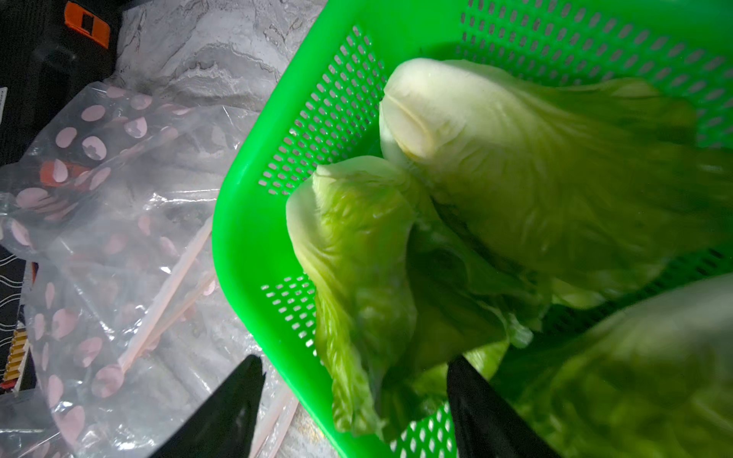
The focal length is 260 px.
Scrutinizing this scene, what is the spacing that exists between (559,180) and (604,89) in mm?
60

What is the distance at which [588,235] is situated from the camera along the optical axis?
120 millimetres

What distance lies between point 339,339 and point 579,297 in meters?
0.119

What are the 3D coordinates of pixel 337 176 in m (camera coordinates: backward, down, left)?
(-0.154, -0.026, 0.011)

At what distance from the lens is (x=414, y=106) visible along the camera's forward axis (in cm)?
16.3

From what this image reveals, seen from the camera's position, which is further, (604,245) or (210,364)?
(210,364)

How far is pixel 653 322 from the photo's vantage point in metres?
0.122

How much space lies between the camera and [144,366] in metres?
0.337

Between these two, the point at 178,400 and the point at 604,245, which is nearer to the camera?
the point at 604,245

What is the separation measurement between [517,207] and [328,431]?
15.0cm

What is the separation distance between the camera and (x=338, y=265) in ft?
0.408

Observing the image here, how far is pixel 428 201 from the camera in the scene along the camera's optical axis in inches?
5.77

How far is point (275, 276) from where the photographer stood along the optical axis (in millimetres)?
192

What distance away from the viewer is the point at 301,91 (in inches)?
6.96

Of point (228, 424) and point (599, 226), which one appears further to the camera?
point (599, 226)

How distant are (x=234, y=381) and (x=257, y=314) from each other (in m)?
0.095

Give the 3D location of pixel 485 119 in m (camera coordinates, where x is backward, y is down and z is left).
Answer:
(-0.141, -0.054, -0.071)
